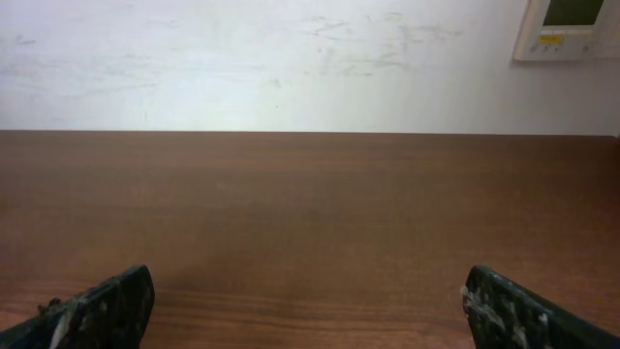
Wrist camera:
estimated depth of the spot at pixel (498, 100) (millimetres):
580
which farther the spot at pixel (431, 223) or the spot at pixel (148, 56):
spot at pixel (148, 56)
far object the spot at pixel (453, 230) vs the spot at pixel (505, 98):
spot at pixel (505, 98)
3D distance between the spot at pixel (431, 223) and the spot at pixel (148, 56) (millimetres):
549
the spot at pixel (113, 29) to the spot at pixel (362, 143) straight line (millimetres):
485
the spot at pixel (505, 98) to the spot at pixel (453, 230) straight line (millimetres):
349
